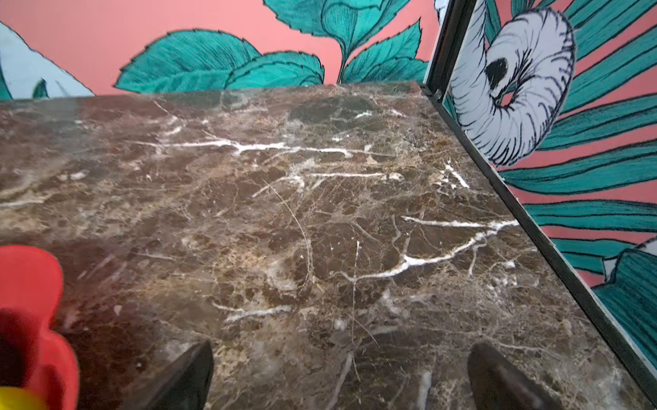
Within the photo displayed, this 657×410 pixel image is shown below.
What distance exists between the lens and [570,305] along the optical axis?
7.70 inches

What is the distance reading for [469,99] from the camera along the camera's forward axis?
0.407m

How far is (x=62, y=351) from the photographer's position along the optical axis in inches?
5.24

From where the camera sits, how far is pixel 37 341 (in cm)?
14.5

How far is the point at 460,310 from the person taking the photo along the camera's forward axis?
19.3cm

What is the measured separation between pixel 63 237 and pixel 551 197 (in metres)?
0.502

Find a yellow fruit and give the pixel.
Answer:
(8, 409)

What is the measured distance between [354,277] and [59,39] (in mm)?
465

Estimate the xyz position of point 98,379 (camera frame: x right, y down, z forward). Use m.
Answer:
(-0.147, 0.105, 0.169)

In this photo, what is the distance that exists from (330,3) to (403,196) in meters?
0.275

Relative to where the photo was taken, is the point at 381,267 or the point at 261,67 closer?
the point at 381,267

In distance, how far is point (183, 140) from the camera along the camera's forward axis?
0.328m

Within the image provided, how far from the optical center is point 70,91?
1.273 ft

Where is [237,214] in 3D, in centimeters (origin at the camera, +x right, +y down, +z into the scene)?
(-8.8, 0.9, 25.4)

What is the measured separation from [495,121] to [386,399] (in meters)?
0.368

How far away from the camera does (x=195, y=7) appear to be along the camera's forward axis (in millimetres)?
339

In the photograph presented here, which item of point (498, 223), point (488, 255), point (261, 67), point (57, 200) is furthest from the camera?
point (261, 67)

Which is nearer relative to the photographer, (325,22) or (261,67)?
(325,22)
